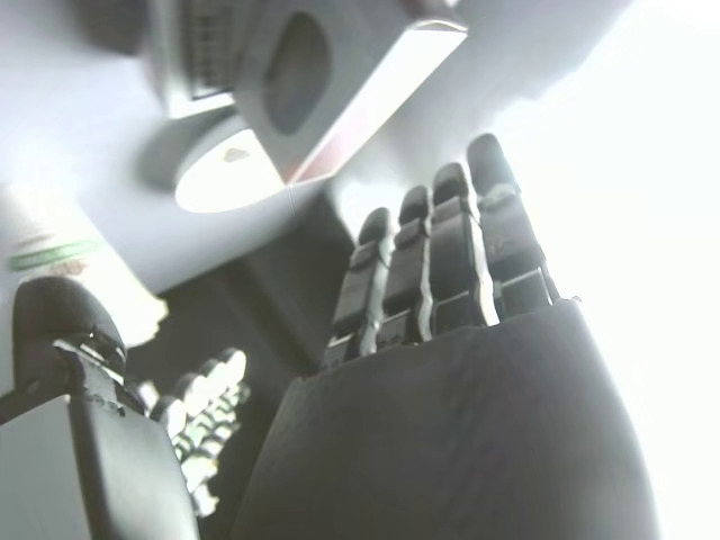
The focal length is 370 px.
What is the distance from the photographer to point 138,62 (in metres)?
0.238
